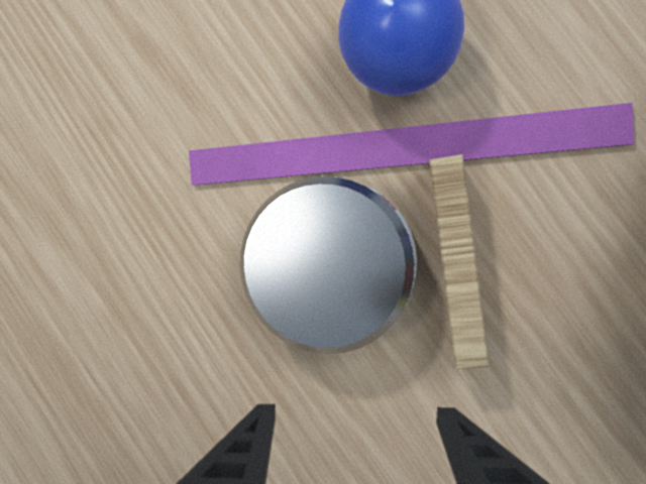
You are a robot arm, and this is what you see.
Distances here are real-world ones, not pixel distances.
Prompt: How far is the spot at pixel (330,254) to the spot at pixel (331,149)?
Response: 6.2 cm

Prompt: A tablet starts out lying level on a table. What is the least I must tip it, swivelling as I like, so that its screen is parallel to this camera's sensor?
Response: 13 degrees

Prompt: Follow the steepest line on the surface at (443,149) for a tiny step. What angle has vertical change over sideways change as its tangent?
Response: 0 degrees

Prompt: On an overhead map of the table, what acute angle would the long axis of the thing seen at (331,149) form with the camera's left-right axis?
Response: 4 degrees

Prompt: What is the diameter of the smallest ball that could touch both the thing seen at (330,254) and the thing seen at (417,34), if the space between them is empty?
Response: 4.2 cm

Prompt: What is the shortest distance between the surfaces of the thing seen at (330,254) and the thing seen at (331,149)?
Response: 0.4 cm

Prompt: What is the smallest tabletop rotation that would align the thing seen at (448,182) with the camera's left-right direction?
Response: 82 degrees

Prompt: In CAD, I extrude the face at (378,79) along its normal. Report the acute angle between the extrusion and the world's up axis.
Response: 66 degrees

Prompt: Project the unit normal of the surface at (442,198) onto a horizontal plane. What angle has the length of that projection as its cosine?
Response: 90 degrees

